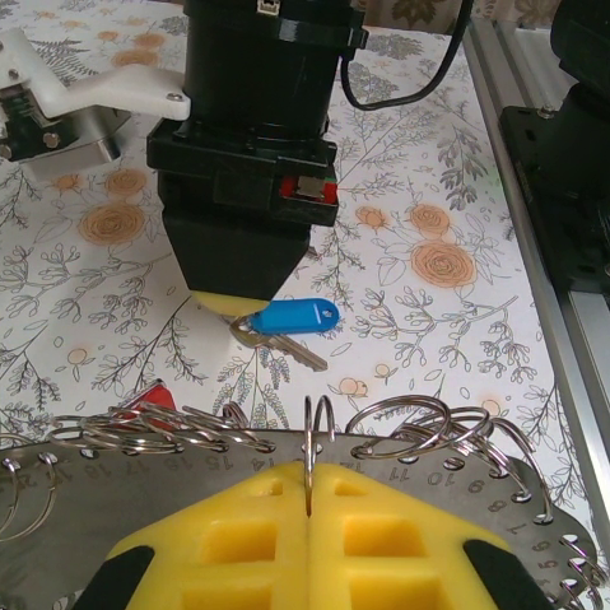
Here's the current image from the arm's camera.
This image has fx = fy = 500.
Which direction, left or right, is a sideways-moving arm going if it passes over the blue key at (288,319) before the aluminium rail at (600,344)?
right
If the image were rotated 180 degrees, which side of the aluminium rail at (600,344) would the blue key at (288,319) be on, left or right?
right
